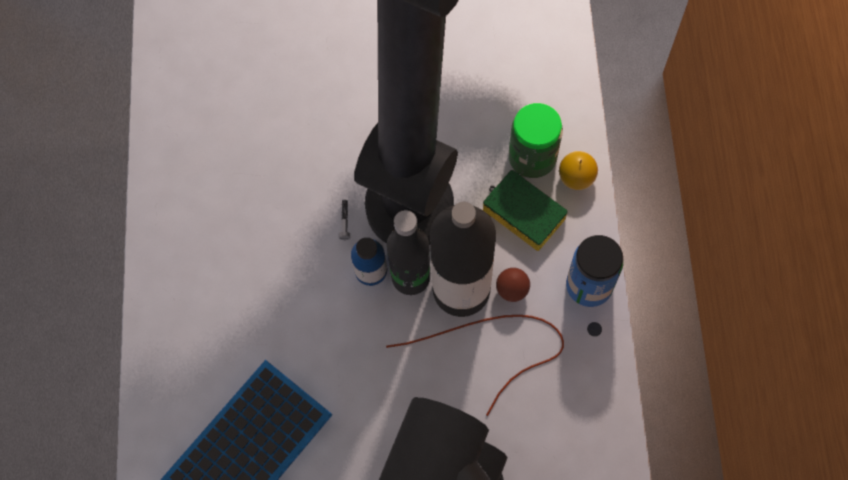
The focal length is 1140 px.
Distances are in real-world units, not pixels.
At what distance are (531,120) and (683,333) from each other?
3.537ft

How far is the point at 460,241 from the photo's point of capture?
1466 millimetres

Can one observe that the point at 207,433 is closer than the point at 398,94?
No

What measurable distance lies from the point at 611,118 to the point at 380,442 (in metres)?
1.393

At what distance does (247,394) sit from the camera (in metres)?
1.660

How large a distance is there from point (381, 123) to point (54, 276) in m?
1.467

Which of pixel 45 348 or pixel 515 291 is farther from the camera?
pixel 45 348

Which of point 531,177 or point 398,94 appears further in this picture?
point 531,177

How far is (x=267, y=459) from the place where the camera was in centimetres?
162.8

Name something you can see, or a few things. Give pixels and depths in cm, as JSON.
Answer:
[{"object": "bolt", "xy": [344, 226], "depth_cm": 175.2}, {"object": "jar", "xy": [535, 140], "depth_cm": 168.1}]

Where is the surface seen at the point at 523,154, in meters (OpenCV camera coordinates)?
(0.150, -0.129, 1.714)

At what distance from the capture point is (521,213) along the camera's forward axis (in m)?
1.733

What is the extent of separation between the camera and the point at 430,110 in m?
1.442

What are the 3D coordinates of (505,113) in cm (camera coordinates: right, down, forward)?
(13.1, -20.4, 183.0)

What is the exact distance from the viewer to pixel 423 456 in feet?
4.453

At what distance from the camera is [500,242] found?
1.752 metres

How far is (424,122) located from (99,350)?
4.718 feet

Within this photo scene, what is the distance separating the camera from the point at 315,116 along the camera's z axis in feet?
6.021
